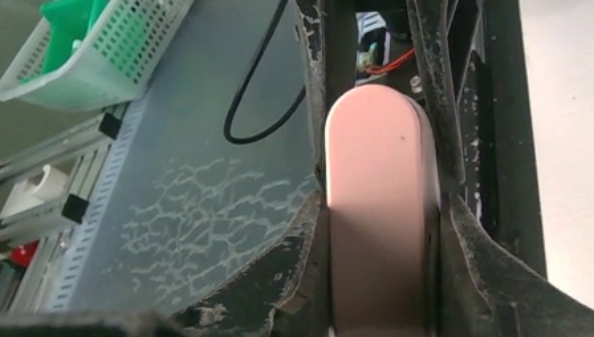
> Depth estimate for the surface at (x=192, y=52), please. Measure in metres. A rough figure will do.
Maybe 0.78 metres.
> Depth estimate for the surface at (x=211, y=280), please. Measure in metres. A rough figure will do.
Maybe 0.51 metres.
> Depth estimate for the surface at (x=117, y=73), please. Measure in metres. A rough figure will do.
Maybe 0.77 metres.
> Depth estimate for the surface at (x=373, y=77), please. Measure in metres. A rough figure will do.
Maybe 0.51 metres.
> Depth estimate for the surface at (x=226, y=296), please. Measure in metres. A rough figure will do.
Maybe 0.09 metres.
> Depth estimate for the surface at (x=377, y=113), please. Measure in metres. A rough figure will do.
Maybe 0.13 metres.
